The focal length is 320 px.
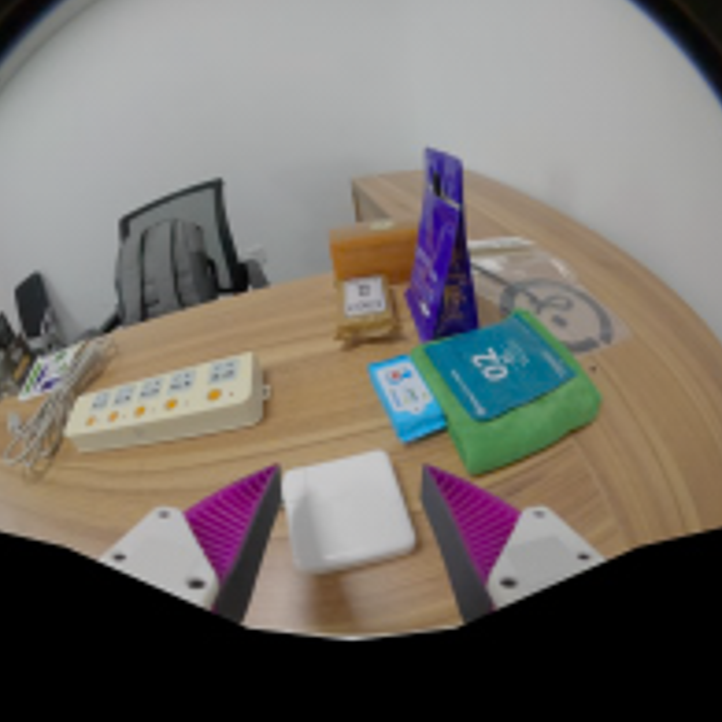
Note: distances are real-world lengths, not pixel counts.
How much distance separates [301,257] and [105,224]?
42.93 inches

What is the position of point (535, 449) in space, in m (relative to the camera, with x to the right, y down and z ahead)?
(0.138, 0.072, 0.224)

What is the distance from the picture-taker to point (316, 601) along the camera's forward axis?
0.170m

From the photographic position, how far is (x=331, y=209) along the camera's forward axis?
1431 mm

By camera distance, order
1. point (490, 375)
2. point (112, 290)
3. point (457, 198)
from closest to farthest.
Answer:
point (457, 198), point (490, 375), point (112, 290)

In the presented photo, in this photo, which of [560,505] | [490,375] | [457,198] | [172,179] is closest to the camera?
[560,505]

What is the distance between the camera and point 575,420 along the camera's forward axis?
9.02 inches

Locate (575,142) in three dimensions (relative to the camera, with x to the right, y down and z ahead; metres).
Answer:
(0.545, -0.534, 0.519)

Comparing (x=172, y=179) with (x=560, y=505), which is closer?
(x=560, y=505)

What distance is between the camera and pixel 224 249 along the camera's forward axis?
895mm

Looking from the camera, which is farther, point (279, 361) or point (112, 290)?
point (112, 290)

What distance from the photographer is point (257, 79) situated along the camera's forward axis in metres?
0.924

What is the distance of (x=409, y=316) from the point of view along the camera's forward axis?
15.30 inches

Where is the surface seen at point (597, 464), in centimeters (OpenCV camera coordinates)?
(20.2, 9.1, 20.8)

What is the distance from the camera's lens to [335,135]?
3.926ft

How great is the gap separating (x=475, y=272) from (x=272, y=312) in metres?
0.296

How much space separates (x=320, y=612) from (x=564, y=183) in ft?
3.200

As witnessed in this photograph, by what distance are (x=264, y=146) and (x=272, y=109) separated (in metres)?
0.184

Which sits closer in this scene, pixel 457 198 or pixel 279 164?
pixel 457 198

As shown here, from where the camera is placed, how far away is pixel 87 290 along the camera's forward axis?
1.303 m

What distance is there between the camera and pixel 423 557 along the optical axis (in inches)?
7.40

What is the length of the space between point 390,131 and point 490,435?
4.943 feet

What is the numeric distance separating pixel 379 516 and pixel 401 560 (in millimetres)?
40
